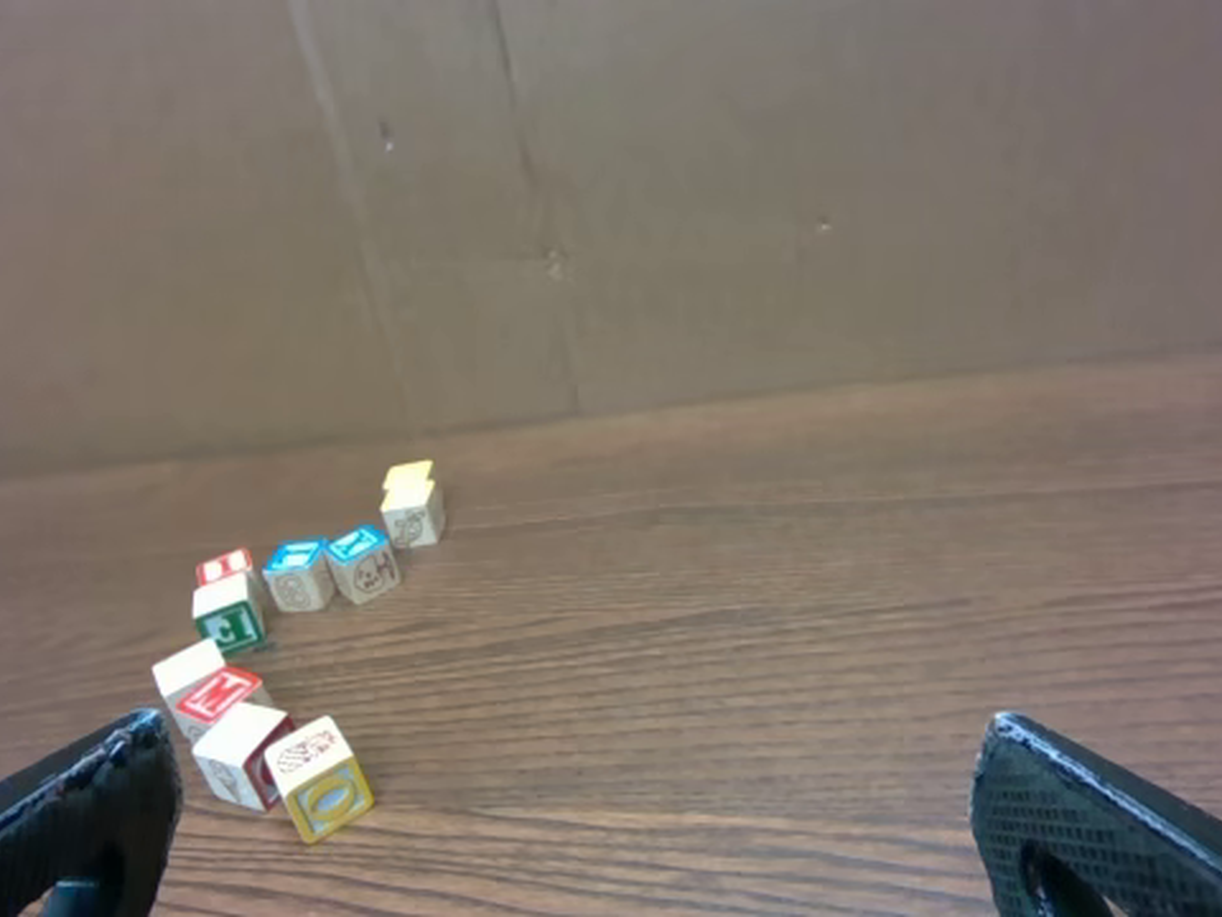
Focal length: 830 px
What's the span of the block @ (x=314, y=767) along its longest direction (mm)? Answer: 42 millimeters.
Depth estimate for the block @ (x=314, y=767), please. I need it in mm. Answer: About 322 millimeters from the camera.
